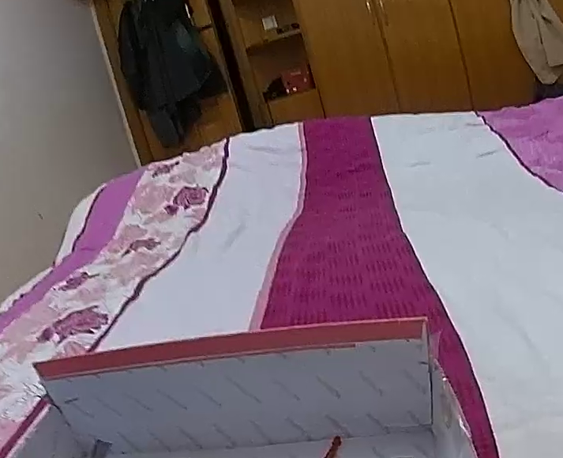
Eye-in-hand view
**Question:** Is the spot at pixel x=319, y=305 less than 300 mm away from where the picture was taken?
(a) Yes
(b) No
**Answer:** (b)

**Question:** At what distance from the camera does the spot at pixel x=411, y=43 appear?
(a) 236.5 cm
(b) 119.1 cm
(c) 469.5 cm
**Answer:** (a)

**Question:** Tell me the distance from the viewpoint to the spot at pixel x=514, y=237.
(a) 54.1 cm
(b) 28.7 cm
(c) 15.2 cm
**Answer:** (a)

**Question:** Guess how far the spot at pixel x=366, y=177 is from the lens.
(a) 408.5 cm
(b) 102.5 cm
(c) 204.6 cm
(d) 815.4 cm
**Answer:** (b)

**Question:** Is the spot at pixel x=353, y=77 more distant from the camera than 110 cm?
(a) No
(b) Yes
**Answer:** (b)

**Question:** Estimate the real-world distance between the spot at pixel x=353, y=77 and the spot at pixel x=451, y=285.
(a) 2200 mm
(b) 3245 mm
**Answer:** (a)

